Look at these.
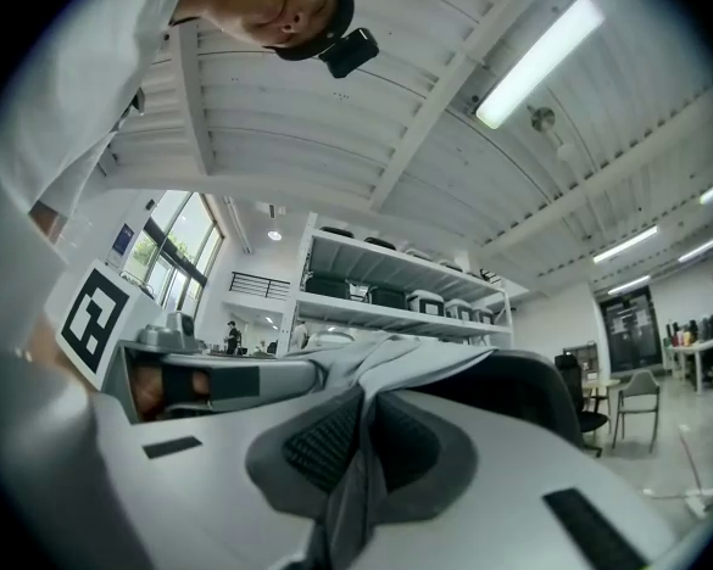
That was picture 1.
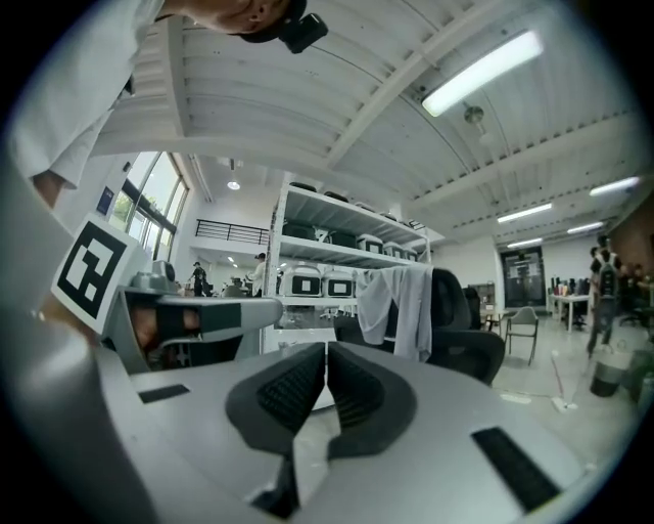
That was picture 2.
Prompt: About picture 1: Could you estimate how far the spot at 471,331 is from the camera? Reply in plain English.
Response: That's 149 centimetres.

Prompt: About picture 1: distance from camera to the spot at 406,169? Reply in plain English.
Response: Depth: 167 centimetres.

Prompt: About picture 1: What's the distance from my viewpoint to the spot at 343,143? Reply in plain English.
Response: Close to 148 centimetres.

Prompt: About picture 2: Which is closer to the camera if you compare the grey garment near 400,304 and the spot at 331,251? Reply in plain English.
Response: I'd say the grey garment near 400,304.

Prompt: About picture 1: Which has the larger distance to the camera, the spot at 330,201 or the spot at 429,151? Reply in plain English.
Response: The spot at 330,201 is farther.

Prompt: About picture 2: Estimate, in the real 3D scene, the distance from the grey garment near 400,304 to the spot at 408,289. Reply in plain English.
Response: 4 centimetres or so.

